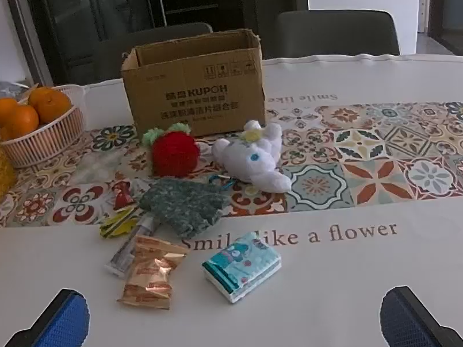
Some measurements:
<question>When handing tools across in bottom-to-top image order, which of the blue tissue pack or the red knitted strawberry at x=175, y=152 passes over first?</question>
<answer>the blue tissue pack</answer>
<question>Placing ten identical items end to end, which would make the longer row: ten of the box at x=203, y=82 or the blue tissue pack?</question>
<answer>the box</answer>
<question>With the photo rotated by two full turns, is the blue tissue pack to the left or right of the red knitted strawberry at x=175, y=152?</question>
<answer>right</answer>
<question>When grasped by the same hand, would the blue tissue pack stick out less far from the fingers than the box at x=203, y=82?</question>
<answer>yes</answer>
